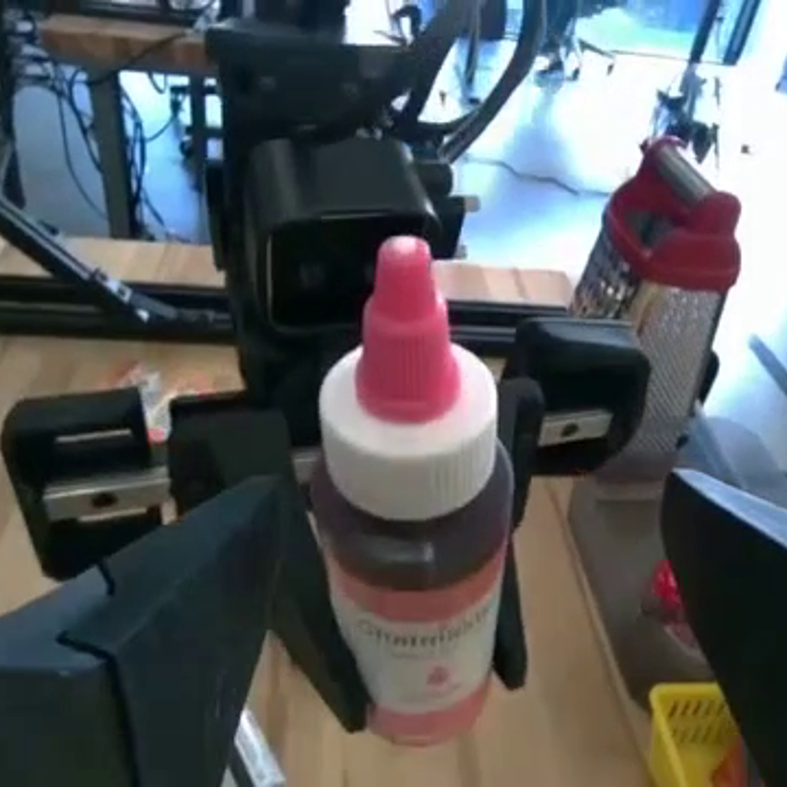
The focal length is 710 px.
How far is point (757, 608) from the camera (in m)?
0.08
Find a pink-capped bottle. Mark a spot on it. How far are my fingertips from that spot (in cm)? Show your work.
Where the fingertips would meet: pixel (490, 509), depth ~ 10.9 cm
Pink-capped bottle: pixel (414, 473), depth ~ 10.0 cm
Forward = object depth - fingertip depth = 10.0 - 10.9 = -0.9 cm
Right of the fingertips ~ -1.2 cm
Down from the fingertips ~ -0.7 cm
Straight-line distance = sqrt(forward**2 + right**2 + down**2) = sqrt((-0.9)**2 + (-1.2)**2 + (-0.7)**2) = 1.7 cm
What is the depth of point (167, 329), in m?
0.66
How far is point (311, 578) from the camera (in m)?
0.16
